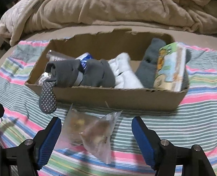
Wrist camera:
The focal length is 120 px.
(1) Tell me whether the darker grey roll at pixel (149, 63) is closer to the camera than the printed carton at pixel (171, 67).
Solution: no
(2) Would you say the white sock roll at pixel (125, 73) or the grey sock at pixel (63, 73) is farther from the camera?
Solution: The white sock roll is more distant.
(3) Tell me the distance from the viewpoint to point (101, 5). Measure in meters.
Solution: It's about 0.367 metres away.
(4) Point (107, 84) and point (197, 50): which of them is farther from the lens?
Solution: That would be point (197, 50).
(5) Which object lies further away from the lens, point (51, 14) or point (151, 162)?
Solution: Point (51, 14), it's more distant.
(6) Please identify which of point (20, 63) and point (96, 170) is nearest the camera.
Solution: It looks like point (96, 170) is nearer.
(7) Q: distance between the darker grey roll at pixel (149, 63) and the printed carton at pixel (171, 67) in meters?
Solution: Straight line: 0.053 metres.
